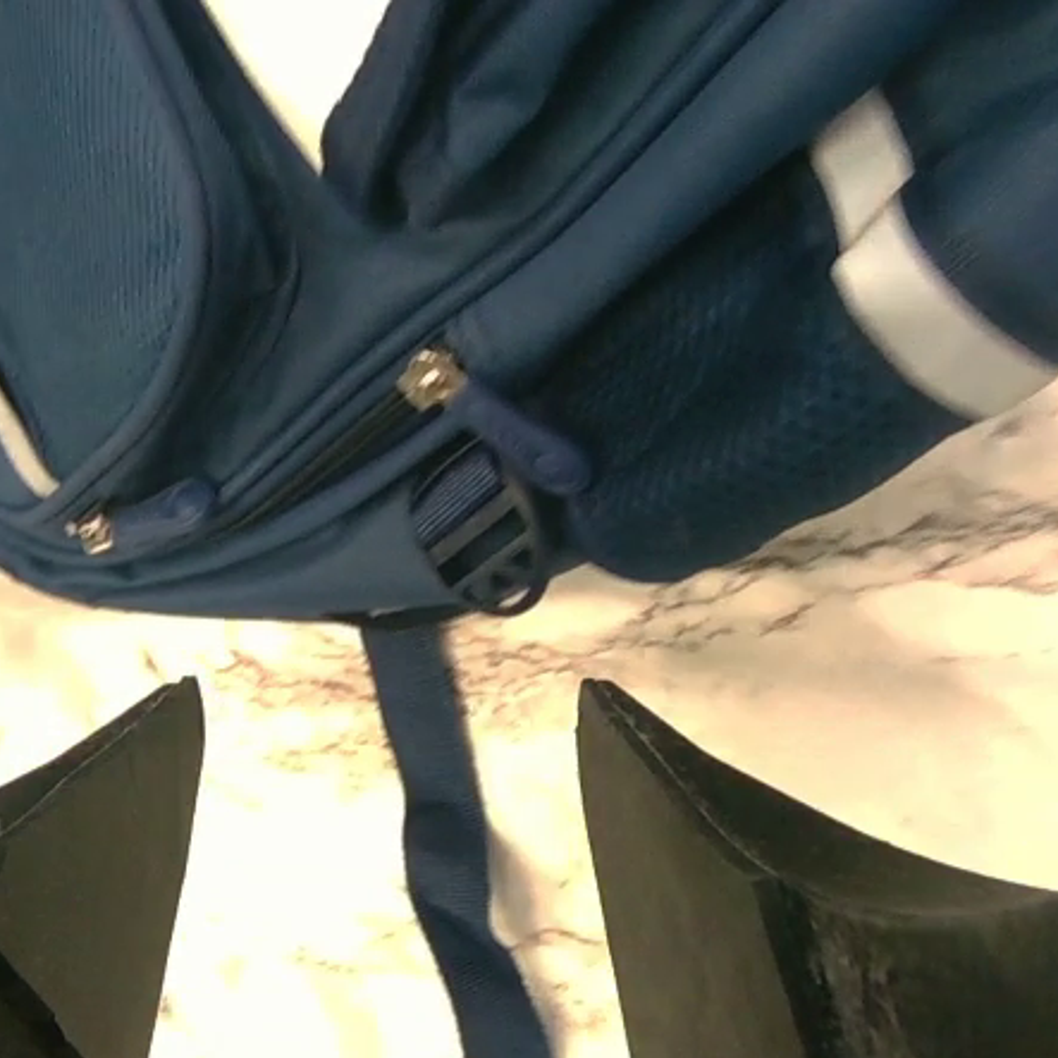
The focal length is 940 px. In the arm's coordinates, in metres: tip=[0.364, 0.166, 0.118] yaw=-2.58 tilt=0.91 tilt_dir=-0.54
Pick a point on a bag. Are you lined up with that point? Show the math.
Bag: at (368, 287)
Where the gripper would land if it went straight down: (606, 623)
Offset right in the picture ≈ -0.017 m
Offset up in the picture ≈ 0.071 m
Picture right, in the arm's axes = (cos(yaw), sin(yaw)) = (cos(-2.58), sin(-2.58)) = (-0.846, -0.533)
Picture up, in the arm's axes = (-sin(yaw), cos(yaw)) = (0.533, -0.846)
Move = offset right × picture right + offset up × picture up = -0.017 × (-0.846, -0.533) + 0.071 × (0.533, -0.846) = (0.052, -0.051) m
Target = tip + move = (0.364, 0.166) + (0.052, -0.051) = (0.416, 0.115) m
Distance to move = √(0.052² + (-0.051)²) = 0.073 m
Lined up (within 0.02 m)? 0.073 ≥ 0.02, so no
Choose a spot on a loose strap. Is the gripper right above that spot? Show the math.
Loose strap: at (452, 884)
Where the gripper would land if it went straight down: (606, 623)
Offset right in the picture ≈ -0.044 m
Offset up in the picture ≈ -0.075 m
Picture right, in the arm's axes = (cos(yaw), sin(yaw)) = (cos(-2.58), sin(-2.58)) = (-0.846, -0.533)
Picture up, in the arm's axes = (-sin(yaw), cos(yaw)) = (0.533, -0.846)
Move = offset right × picture right + offset up × picture up = -0.044 × (-0.846, -0.533) + (-0.075) × (0.533, -0.846) = (-0.003, 0.087) m
Target = tip + move = (0.364, 0.166) + (-0.003, 0.087) = (0.361, 0.253) m
Distance to move = √((-0.003)² + 0.087²) = 0.087 m
Lined up (within 0.02 m)? 0.087 ≥ 0.02, so no
